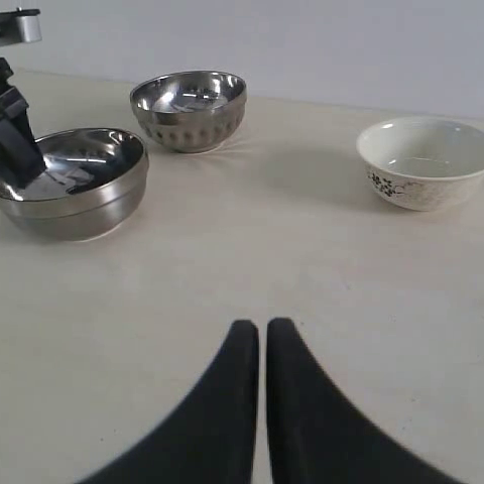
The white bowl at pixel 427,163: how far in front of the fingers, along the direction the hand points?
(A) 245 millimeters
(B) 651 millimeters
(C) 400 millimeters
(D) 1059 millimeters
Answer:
(C)
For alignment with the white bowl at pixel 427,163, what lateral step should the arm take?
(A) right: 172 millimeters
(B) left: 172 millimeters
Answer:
(A)
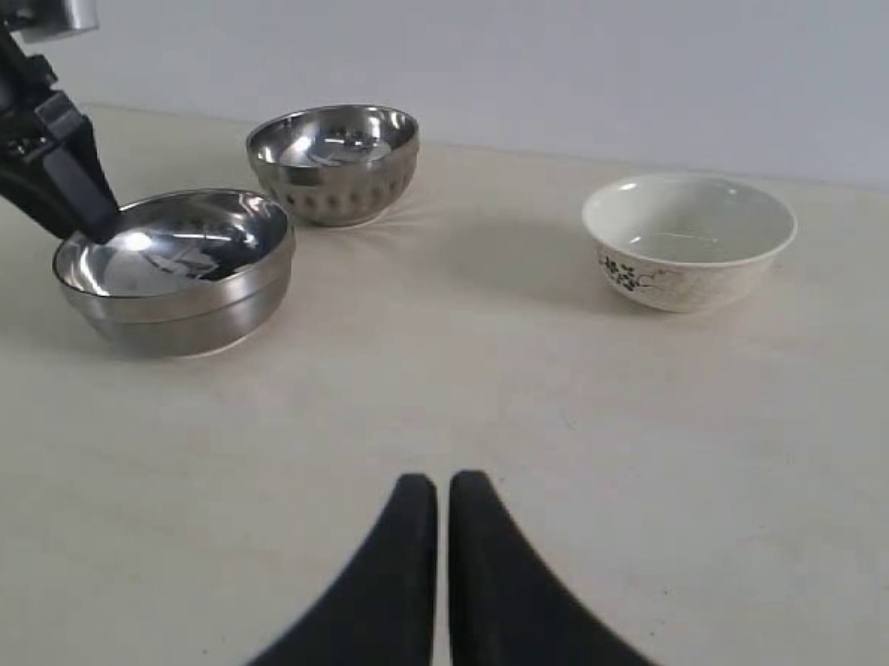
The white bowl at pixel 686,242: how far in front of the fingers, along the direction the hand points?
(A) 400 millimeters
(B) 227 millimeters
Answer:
(A)
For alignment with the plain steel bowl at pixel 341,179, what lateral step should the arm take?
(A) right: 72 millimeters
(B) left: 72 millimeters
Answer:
(B)
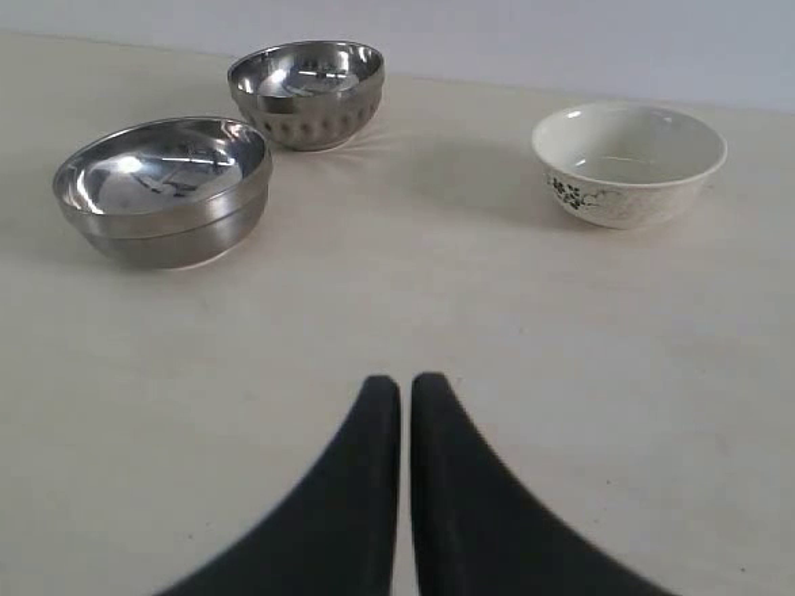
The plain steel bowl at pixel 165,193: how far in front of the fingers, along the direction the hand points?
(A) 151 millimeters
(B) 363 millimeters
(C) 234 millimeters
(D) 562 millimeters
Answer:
(B)
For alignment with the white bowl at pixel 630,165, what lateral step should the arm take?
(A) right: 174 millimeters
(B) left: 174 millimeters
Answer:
(A)
